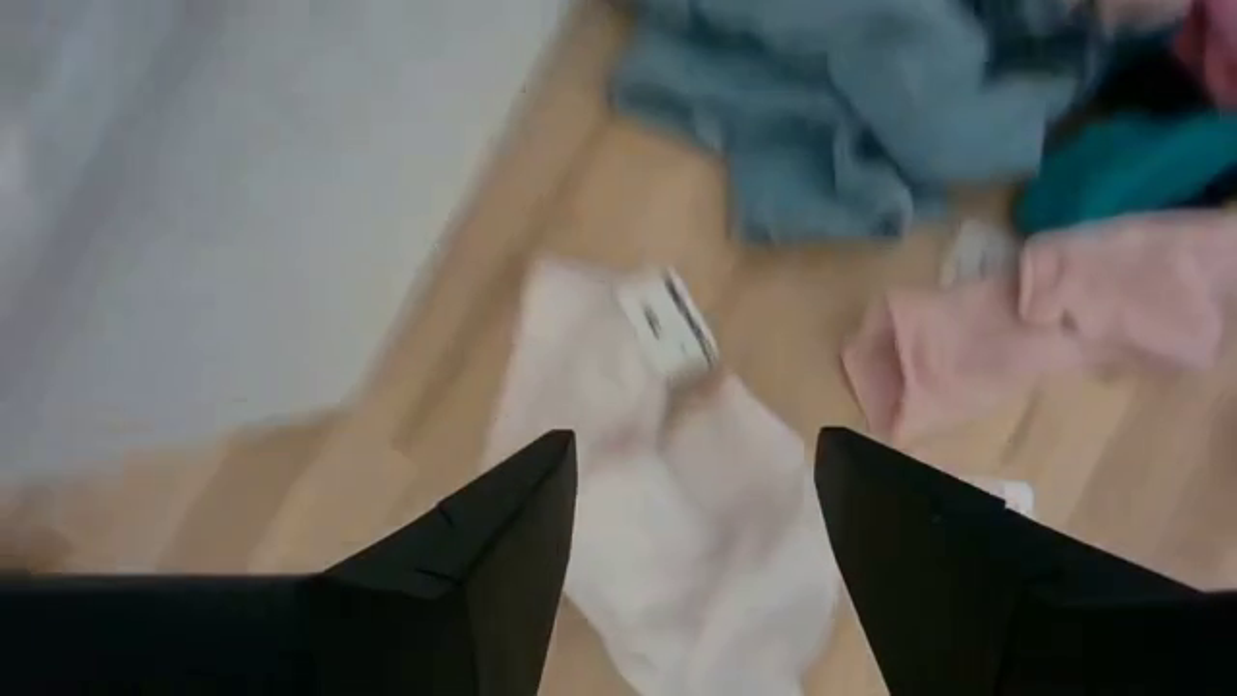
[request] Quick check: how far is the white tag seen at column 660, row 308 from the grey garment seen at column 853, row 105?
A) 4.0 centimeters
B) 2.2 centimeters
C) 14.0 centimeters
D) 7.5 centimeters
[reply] C)
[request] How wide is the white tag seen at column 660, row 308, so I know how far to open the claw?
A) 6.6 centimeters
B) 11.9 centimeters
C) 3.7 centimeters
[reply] C)
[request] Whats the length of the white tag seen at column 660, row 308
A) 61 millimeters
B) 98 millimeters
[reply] A)
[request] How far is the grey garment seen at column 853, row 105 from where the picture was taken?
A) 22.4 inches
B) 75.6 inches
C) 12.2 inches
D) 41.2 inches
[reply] C)
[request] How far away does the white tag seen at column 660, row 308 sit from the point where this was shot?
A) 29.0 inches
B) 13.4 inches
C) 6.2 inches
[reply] B)
